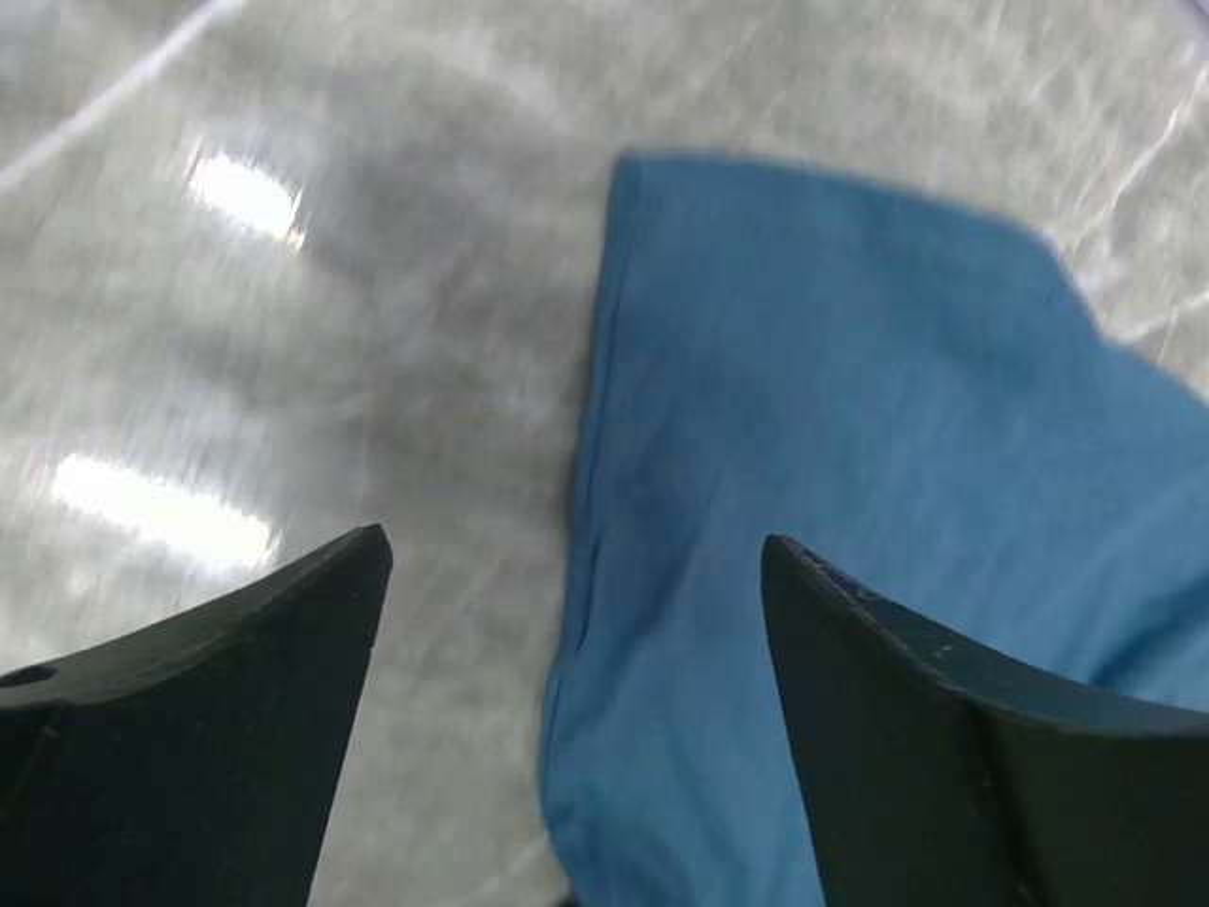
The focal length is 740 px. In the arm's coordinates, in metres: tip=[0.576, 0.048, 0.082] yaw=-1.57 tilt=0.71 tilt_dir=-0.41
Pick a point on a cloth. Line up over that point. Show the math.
Cloth: pixel (858, 369)
Spot straight below the gripper: (512, 473)
Error right in the picture: about 0.103 m
Error up in the picture: about 0.027 m
Picture right, in the arm's axes = (cos(yaw), sin(yaw)) = (cos(-1.57), sin(-1.57)) = (0.001, -1.000)
Picture up, in the arm's axes = (-sin(yaw), cos(yaw)) = (1.000, 0.001)
Move = error right * picture right + error up * picture up = 0.103 * (0.001, -1.000) + 0.027 * (1.000, 0.001) = (0.027, -0.103) m
Target = tip + move = (0.576, 0.048) + (0.027, -0.103) = (0.603, -0.055) m
Distance to move = sqrt(0.027^2 + (-0.103)^2) = 0.106 m
Already lined up (within 0.02 m)? 0.106 >= 0.02, so no
